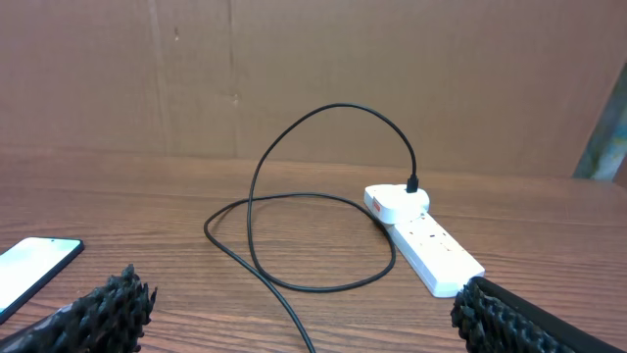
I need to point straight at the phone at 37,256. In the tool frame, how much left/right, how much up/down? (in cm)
30.6 left and 15.7 down
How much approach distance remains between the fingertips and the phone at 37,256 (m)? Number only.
0.208
